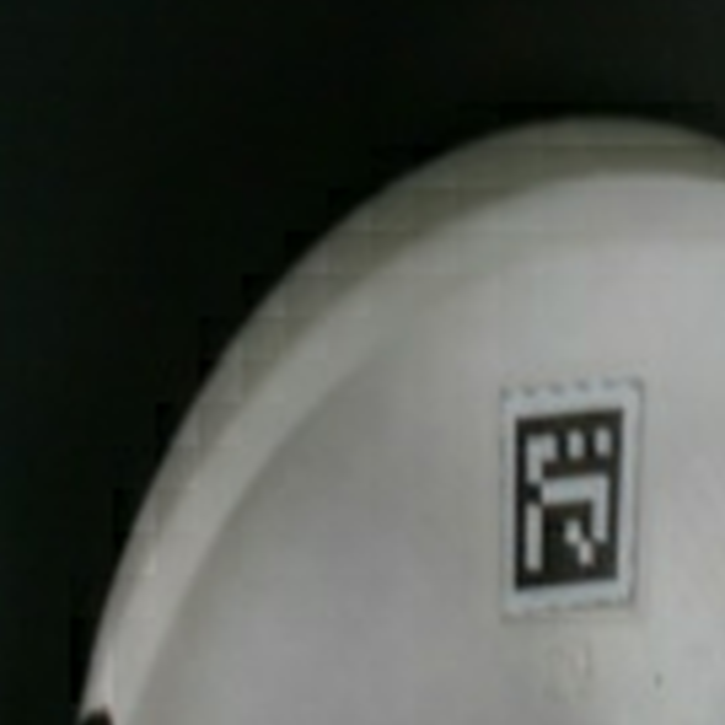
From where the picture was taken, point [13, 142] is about 13.9 cm away.
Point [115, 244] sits 14.4 cm from the camera.
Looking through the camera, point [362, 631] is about 15.9 cm away.
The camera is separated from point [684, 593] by 16.0 cm.
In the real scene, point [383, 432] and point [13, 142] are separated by 6.5 cm, point to point.
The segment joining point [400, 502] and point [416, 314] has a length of 2.6 cm.
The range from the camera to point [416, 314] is 13.4 cm.
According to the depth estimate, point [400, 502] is 15.3 cm from the camera.
